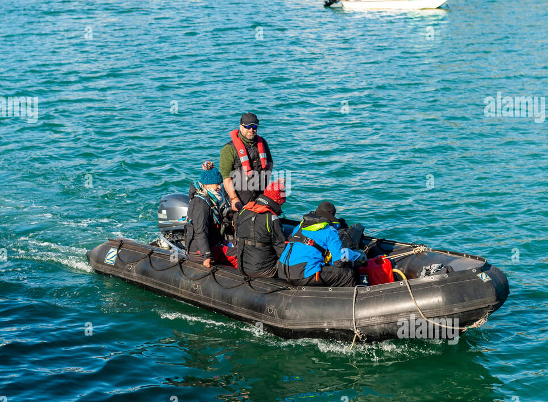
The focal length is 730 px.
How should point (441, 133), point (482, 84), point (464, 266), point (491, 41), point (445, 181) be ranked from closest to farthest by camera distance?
point (464, 266)
point (445, 181)
point (441, 133)
point (482, 84)
point (491, 41)

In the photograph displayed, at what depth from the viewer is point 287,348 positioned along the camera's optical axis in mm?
10423

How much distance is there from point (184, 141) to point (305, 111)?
4.33 metres

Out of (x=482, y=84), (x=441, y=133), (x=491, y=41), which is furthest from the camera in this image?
(x=491, y=41)

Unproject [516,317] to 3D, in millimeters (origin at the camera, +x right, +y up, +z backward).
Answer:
(3767, -1810, -11401)

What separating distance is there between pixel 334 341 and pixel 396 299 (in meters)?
1.11

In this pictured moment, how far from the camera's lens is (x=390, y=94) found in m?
23.7

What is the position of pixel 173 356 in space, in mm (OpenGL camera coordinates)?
(-1423, -2207, -10344)

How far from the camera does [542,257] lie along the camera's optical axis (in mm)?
13344

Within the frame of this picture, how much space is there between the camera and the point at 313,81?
988 inches

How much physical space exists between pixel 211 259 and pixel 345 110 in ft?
38.2

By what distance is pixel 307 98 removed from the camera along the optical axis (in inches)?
909

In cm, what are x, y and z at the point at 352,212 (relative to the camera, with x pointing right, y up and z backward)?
(162, -24, -1512)

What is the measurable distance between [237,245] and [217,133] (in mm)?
9406

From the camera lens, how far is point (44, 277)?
12.6m

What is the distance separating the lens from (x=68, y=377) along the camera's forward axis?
9685 mm

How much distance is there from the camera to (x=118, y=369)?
9955 mm

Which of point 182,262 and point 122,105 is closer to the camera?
point 182,262

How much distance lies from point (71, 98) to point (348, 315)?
633 inches

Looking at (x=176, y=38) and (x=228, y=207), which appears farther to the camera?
(x=176, y=38)

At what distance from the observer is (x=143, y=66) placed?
27.1m

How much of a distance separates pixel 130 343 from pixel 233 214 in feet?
8.57
